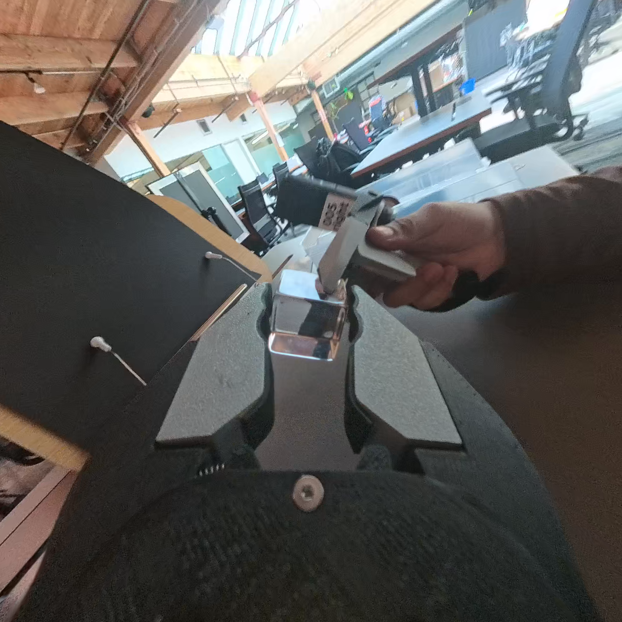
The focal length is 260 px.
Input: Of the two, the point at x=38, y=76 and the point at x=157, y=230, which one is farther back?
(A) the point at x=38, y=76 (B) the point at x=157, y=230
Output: A
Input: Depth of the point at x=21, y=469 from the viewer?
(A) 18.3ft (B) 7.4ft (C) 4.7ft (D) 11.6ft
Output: B
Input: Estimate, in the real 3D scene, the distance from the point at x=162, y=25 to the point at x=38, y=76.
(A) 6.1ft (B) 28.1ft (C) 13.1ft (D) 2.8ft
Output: A
